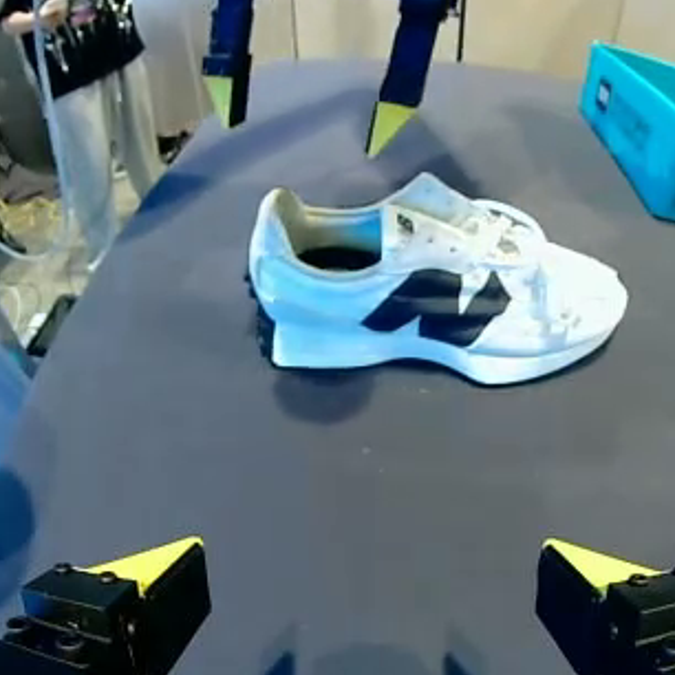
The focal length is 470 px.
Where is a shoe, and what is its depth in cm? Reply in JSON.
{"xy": [448, 279], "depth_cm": 29.0}
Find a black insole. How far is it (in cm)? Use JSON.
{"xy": [331, 256], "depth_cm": 34.2}
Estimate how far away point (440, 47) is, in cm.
142.8
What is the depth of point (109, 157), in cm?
123.4
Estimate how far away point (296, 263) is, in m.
0.285
